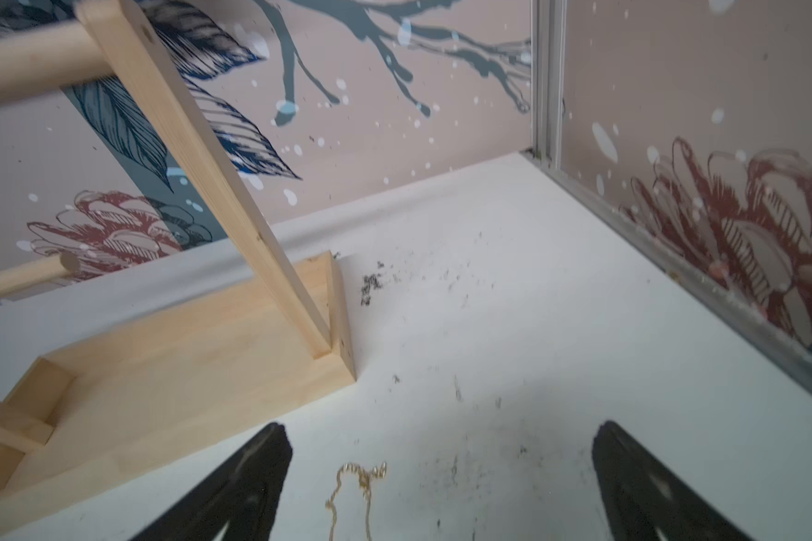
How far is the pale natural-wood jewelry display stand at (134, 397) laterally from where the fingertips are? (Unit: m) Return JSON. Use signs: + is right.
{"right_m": -0.300}
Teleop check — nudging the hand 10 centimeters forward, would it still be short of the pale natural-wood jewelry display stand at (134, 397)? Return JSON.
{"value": true}
